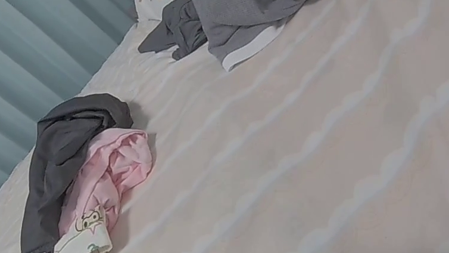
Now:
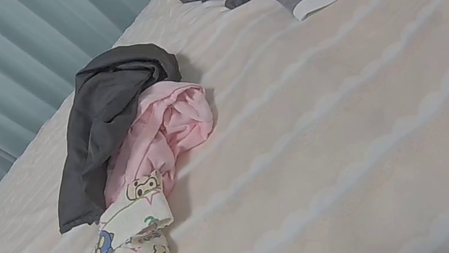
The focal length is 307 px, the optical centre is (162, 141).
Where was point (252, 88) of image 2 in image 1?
[183, 133]
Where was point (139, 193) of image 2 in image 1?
[85, 225]
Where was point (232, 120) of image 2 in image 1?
[165, 161]
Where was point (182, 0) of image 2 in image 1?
[140, 50]
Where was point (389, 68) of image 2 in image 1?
[286, 112]
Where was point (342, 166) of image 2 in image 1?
[239, 197]
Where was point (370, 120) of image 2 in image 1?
[264, 158]
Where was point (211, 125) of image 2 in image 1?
[150, 165]
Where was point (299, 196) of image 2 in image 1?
[206, 222]
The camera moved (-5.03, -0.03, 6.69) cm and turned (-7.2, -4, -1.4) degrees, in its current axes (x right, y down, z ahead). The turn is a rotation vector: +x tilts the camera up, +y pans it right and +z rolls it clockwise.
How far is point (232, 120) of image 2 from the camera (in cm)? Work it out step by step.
In image 1: (165, 161)
Lens distortion: small
Corrected for the turn = (165, 161) rotated by (7.2, 4, 1.4) degrees = (186, 123)
Disparity in x = 186 - 232 = -46 px
Pixels from centre = 186 - 162 = 24 px
Depth = (focal length × move right - pixels from centre × move ahead) / disparity = (307 × (-5.03) - 24 × 6.69) / (-46) = (-1544.21 - 160.56) / (-46) = -1704.77 / (-46) = 37.1 cm
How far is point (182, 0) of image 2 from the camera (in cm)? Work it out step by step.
In image 1: (140, 50)
Lens distortion: too large to triangulate
Depth ≈ 76.3 cm
